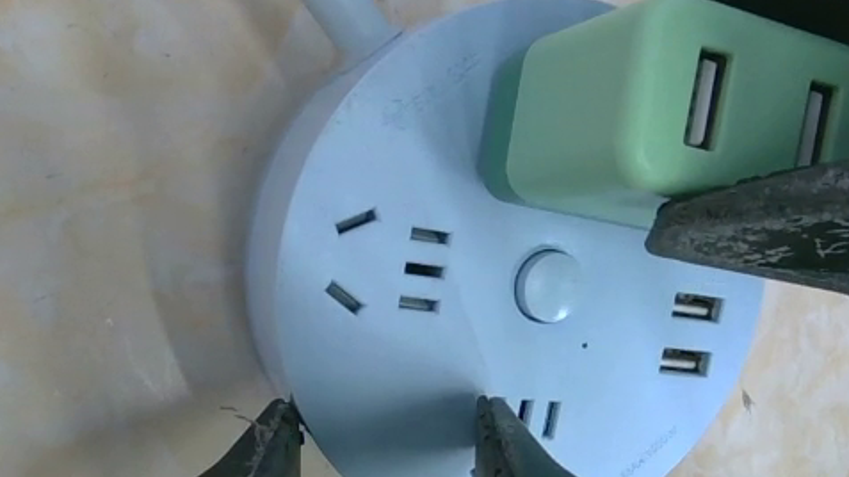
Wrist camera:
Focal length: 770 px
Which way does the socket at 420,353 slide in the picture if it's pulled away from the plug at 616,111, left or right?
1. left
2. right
1
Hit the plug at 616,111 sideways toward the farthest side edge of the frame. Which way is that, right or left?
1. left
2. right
1
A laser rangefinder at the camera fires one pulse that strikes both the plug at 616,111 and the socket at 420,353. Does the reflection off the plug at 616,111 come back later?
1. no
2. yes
1
